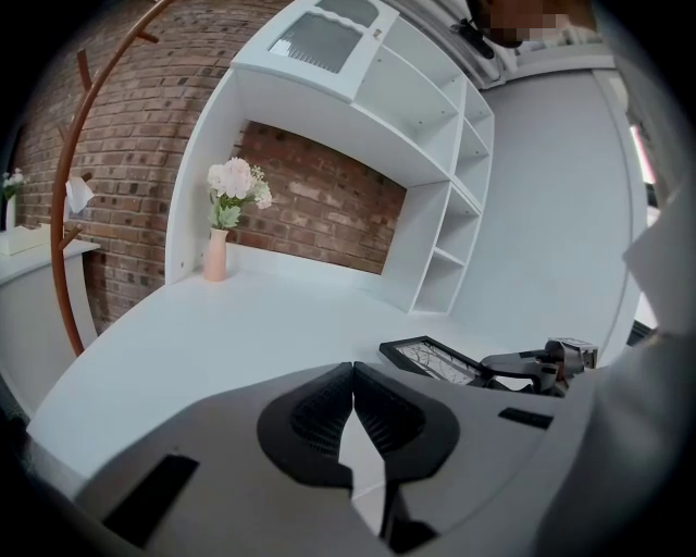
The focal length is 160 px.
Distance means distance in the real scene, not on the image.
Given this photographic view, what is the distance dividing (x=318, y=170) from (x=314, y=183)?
5.6cm

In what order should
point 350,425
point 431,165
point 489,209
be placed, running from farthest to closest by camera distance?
point 489,209
point 431,165
point 350,425

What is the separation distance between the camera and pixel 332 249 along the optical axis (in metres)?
0.714

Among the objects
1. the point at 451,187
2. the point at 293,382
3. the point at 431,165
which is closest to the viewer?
the point at 293,382

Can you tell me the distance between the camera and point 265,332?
26.1 centimetres

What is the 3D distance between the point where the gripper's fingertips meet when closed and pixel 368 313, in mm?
380

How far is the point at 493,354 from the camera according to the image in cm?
42.6

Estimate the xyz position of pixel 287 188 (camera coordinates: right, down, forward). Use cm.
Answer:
(-24.1, -34.8, 56.1)

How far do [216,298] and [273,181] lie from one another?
0.473m

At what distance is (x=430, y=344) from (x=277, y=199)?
2.172 ft

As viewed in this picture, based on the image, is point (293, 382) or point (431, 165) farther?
point (431, 165)

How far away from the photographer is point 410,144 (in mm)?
376

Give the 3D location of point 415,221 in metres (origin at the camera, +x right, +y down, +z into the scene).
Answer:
(0.260, -0.232, 0.611)

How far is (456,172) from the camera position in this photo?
71.5 centimetres

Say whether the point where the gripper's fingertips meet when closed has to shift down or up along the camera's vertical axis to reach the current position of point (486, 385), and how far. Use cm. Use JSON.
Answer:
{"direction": "down", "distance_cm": 9.5}

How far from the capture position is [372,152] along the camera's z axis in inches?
18.95

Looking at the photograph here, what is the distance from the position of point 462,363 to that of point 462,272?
590 mm

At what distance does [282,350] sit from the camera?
9.25 inches

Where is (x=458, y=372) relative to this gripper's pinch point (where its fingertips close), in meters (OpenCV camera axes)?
(0.144, 0.078, 0.080)

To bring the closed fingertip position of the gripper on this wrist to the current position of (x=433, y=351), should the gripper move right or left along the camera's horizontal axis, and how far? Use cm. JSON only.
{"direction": "right", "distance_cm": 13.3}

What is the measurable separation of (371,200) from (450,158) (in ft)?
1.230

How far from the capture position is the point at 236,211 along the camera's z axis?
29.0cm

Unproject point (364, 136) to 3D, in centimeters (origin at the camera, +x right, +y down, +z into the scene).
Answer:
(4.2, -42.8, 40.0)

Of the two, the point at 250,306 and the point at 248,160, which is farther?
the point at 248,160

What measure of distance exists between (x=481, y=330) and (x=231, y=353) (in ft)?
3.757

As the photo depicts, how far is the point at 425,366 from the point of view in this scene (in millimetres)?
209

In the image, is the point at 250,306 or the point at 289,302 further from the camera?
the point at 289,302
